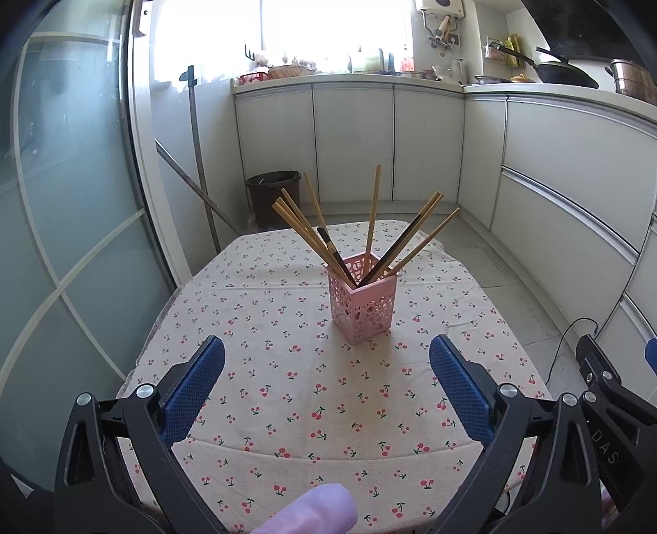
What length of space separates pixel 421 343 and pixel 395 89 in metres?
1.207

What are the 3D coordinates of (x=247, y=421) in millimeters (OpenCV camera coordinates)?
(-97, 183, 253)

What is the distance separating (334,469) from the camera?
0.204 meters

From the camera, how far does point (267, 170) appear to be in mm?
1241

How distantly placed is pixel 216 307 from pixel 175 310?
0.091 meters

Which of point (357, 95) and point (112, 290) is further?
point (357, 95)

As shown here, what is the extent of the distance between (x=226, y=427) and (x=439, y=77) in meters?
1.860

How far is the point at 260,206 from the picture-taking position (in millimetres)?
1091

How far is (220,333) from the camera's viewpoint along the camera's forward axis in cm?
37.6

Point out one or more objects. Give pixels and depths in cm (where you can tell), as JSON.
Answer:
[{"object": "glass door", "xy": [61, 206]}, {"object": "dark bin", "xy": [273, 196]}, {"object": "leaning mop handle", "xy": [202, 164]}, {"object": "pink perforated utensil holder", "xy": [363, 302], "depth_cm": 31.3}, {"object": "cherry-print tablecloth", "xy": [287, 390], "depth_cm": 29.2}]

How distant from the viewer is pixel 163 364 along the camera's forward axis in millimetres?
315

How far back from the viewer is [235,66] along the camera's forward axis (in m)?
0.969

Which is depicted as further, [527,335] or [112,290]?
[527,335]

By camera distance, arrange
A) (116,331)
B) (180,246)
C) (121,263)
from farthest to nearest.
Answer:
(180,246) > (121,263) > (116,331)

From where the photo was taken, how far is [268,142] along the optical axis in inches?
45.60

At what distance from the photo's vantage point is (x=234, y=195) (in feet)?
3.723

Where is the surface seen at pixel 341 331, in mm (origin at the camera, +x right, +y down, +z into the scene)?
(19, 93, 370)

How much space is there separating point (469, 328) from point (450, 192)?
1.189 m
